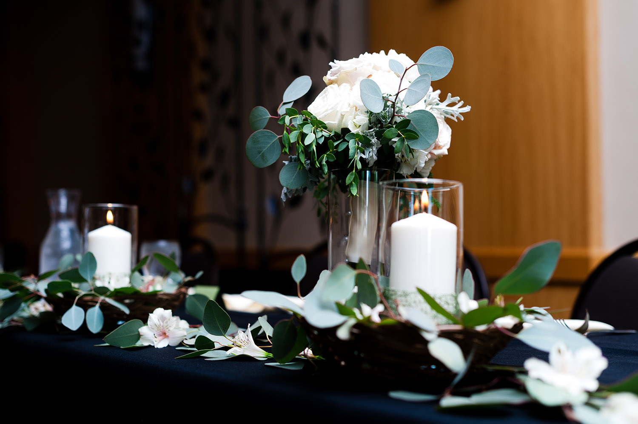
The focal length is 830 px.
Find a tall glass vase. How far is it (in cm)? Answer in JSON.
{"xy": [353, 216], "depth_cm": 112.1}
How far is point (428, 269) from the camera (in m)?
0.936
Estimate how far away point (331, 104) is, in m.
1.122
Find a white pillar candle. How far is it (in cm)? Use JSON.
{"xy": [423, 254], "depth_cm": 93.8}
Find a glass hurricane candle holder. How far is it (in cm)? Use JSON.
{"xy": [420, 240], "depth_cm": 93.9}
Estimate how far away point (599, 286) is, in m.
1.794
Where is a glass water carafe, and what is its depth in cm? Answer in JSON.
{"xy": [61, 228], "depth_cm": 182.5}
